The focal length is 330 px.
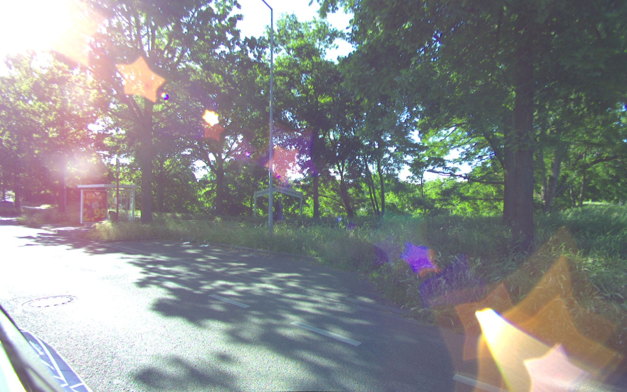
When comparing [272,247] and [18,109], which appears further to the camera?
[18,109]

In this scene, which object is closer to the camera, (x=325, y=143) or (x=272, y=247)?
(x=272, y=247)

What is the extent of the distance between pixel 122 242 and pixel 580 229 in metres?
16.5

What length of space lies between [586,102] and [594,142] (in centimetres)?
2308

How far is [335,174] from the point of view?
24403 millimetres

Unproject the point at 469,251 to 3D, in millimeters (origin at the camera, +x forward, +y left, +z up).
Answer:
(5491, -2713, -923)

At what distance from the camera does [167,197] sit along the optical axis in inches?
1317

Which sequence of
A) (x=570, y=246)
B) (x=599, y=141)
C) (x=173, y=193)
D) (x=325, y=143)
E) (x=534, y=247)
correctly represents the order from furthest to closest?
(x=173, y=193), (x=599, y=141), (x=325, y=143), (x=570, y=246), (x=534, y=247)

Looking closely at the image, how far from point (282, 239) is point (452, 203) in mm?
19792

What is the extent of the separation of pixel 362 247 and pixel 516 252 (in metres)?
3.09

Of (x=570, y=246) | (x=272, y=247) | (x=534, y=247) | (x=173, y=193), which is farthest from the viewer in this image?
(x=173, y=193)

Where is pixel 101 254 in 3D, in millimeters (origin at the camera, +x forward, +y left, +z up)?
(9902, 6308, -1755)

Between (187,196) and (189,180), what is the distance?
1.70m

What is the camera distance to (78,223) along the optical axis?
21.2 m

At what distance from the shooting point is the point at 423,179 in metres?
24.0

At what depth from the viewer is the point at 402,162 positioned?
21318mm

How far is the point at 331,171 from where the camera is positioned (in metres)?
23.9

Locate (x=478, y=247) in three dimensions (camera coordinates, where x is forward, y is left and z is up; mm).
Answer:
(5638, -2948, -876)

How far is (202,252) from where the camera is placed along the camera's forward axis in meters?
10.1

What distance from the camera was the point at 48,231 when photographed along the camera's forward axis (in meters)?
18.3

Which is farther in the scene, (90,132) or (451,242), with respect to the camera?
(90,132)

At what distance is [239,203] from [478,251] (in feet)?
75.0

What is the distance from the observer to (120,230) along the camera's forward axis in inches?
523
